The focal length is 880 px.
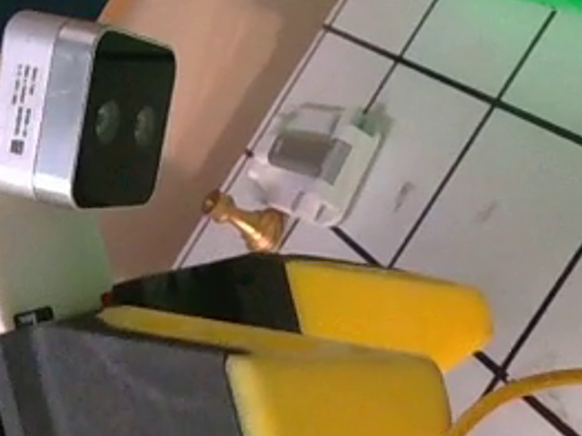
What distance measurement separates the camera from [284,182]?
0.508 meters

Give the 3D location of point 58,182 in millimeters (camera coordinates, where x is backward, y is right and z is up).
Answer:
(-194, -49, 8)

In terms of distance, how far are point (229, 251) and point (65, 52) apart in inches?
15.04

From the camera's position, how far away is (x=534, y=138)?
390 millimetres

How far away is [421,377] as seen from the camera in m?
0.149

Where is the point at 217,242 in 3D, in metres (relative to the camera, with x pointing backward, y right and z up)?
(-0.586, -0.047, -0.016)

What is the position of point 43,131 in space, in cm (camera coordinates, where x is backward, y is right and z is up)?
(-19.3, -5.2, 1.8)

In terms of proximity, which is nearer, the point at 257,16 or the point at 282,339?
the point at 282,339

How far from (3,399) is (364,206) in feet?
1.088

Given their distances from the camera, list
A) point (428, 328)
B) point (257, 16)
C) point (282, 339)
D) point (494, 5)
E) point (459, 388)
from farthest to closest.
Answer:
point (257, 16)
point (494, 5)
point (459, 388)
point (428, 328)
point (282, 339)

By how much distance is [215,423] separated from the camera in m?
0.138

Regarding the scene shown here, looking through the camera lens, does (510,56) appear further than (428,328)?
Yes

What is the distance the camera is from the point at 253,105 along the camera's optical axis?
2.233ft

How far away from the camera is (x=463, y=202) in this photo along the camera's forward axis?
0.409 metres

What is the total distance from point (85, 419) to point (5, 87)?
0.083 m

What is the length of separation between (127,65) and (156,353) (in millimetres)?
83

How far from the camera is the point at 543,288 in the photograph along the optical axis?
34.9 centimetres

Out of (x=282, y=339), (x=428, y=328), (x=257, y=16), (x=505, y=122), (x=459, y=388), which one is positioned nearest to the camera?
(x=282, y=339)

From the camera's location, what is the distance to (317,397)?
14.0cm

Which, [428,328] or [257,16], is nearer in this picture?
[428,328]

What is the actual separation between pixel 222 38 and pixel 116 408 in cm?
53.7

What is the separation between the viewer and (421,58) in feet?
1.600
